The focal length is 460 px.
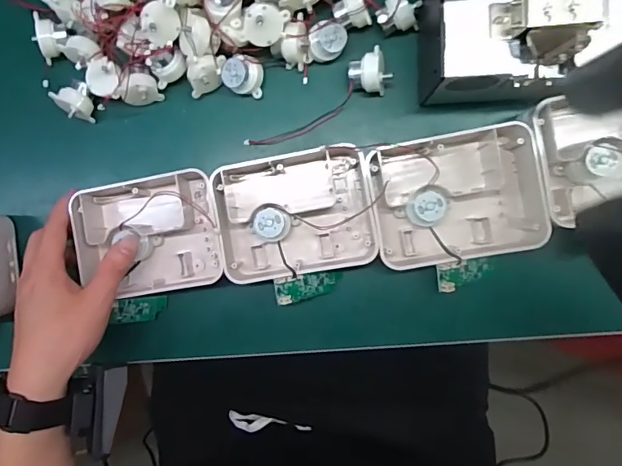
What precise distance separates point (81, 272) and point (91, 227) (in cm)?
4.1

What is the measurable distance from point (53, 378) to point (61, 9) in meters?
0.32

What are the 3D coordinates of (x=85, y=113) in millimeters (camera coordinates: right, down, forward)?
(-207, -110, 400)

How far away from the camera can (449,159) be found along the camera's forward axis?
0.40 m

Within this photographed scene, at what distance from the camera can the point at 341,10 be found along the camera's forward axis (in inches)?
15.26

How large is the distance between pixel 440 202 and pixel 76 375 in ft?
1.06

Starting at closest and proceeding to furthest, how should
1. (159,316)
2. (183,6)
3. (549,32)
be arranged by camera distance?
(549,32), (183,6), (159,316)

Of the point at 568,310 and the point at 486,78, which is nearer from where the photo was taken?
the point at 486,78

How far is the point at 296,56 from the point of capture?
15.30 inches

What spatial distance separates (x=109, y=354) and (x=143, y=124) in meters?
0.23

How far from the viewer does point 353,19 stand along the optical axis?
38.6cm

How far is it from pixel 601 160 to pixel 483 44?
0.13m

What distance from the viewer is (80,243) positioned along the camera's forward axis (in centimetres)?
38.0

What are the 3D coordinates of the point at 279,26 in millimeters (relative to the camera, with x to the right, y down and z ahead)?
(-27, -168, 372)

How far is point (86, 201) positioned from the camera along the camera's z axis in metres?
0.39

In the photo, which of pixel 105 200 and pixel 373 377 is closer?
pixel 105 200

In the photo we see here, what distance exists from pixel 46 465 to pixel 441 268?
33.8 cm

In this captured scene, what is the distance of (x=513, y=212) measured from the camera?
0.40 meters

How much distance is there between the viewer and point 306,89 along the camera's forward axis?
41.5 cm

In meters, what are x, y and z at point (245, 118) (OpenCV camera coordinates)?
(-0.061, -0.106, 0.418)

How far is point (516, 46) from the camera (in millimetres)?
327

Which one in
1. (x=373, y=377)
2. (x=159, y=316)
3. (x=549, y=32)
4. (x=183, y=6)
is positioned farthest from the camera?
(x=373, y=377)

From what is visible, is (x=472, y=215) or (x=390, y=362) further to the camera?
(x=390, y=362)
